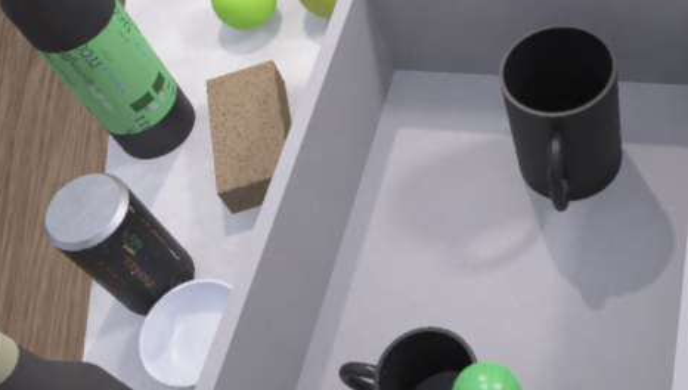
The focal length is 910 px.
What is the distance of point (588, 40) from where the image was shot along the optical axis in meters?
0.653

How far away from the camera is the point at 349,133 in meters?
0.743

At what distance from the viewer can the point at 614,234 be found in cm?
67.9

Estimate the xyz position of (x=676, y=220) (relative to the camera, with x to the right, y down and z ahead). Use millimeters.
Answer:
(254, 20, 669)

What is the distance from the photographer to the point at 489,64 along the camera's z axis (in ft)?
2.570

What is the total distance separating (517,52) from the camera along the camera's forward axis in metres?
0.664

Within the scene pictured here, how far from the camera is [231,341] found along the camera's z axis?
593 millimetres

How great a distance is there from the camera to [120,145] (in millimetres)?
859

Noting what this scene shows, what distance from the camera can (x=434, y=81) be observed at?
81.0 centimetres

